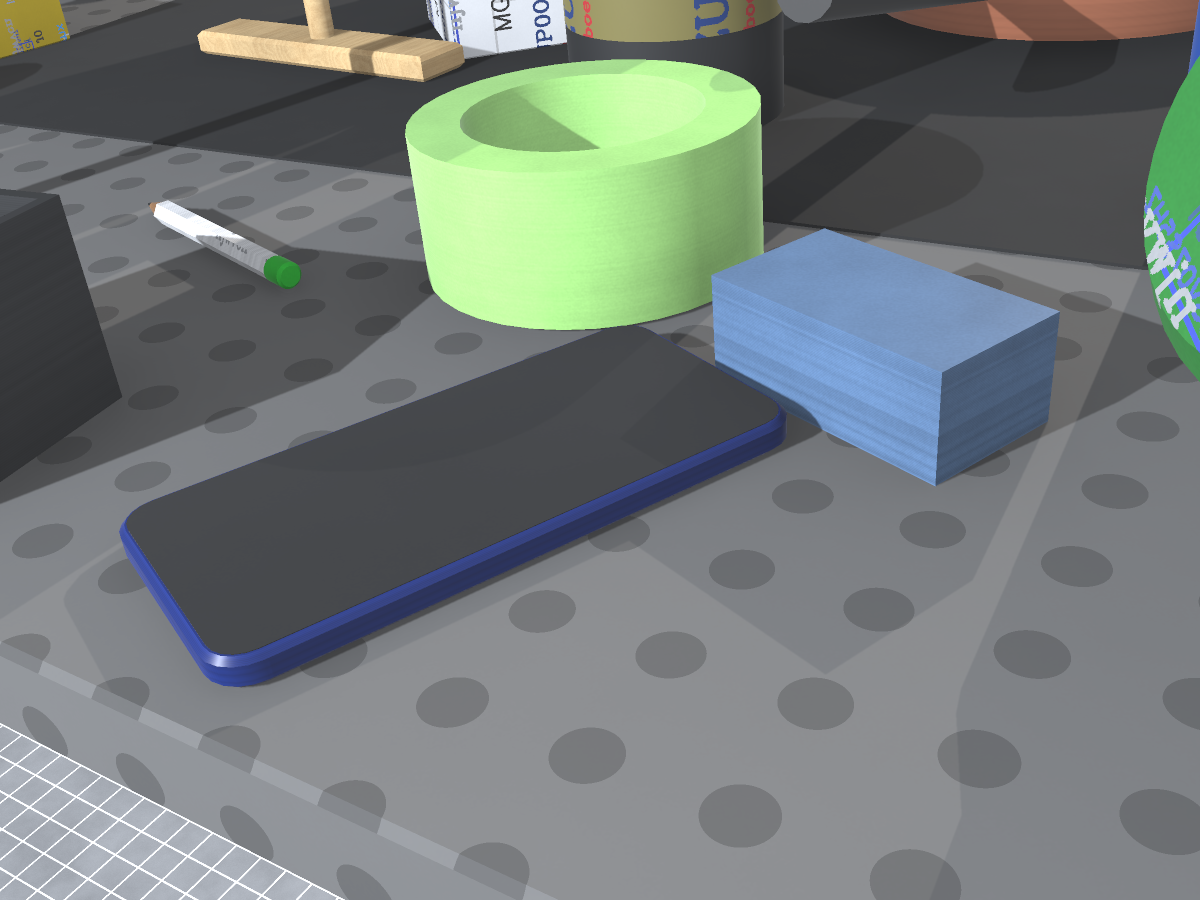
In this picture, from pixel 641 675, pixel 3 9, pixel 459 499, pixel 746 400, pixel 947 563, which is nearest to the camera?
pixel 641 675

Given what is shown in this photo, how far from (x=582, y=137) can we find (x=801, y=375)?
0.161 meters

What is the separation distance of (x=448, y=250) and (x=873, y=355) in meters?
0.146

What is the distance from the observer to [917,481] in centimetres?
30.6

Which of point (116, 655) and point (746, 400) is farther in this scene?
point (746, 400)

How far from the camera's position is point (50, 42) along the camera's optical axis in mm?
752

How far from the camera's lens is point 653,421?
0.323m

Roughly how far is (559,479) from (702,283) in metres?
0.109

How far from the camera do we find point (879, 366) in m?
0.303

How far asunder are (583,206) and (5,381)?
0.158 metres

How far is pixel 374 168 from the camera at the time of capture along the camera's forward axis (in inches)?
20.58

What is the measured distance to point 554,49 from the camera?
653mm

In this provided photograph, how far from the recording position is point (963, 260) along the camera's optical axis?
15.99 inches

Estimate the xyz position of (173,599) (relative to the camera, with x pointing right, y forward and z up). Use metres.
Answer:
(-0.090, 0.277, -0.031)

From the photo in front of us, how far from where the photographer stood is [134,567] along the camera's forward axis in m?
0.299

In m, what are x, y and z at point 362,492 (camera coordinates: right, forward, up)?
(-0.055, 0.306, -0.010)

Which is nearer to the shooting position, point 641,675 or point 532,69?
point 641,675
